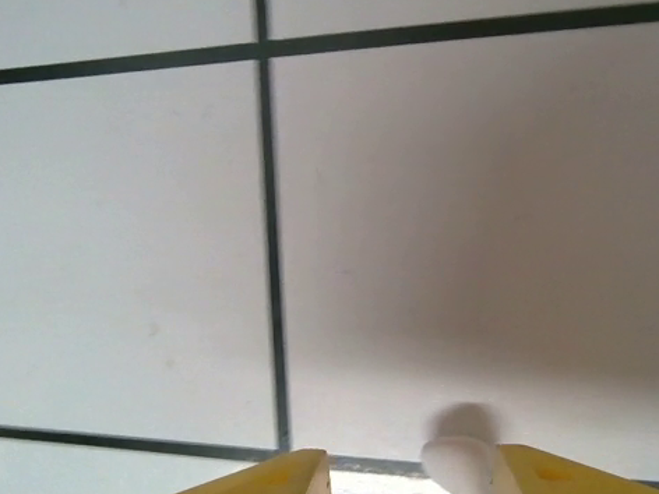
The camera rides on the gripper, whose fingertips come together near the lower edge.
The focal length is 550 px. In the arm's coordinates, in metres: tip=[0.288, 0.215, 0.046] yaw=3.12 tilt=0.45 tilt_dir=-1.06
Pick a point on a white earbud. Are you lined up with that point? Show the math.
White earbud: at (462, 490)
Spot straight below the gripper: (447, 407)
Error right in the image ≈ 0.003 m
Error up in the image ≈ -0.018 m
Image right, in the arm's axes = (cos(yaw), sin(yaw)) = (cos(3.12), sin(3.12)) = (-1.000, 0.022)
Image up, in the arm's axes = (-sin(yaw), cos(yaw)) = (-0.022, -1.000)
Move = error right × image right + error up × image up = 0.003 × (-1.000, 0.022) + (-0.018) × (-0.022, -1.000) = (-0.003, 0.018) m
Goal = tip + move = (0.288, 0.215) + (-0.003, 0.018) = (0.285, 0.233) m
Length of the move = √((-0.003)² + 0.018²) = 0.018 m
Lined up (within 0.02 m)? 0.018 < 0.02, so yes
